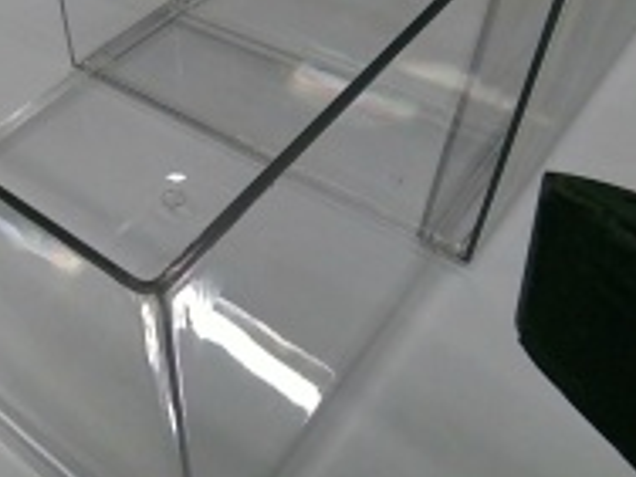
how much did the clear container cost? can't tell from the photo
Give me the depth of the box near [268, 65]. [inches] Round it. 10
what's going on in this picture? a close-up of clear plastic open-topped containers on a pale surface, with a dark object poking in at the right edge.
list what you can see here clear plastic containers, pale surface, dark object
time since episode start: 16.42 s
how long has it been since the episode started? it's been 16.42 s since the episode started.
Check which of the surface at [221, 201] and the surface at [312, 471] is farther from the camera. surface at [221, 201]
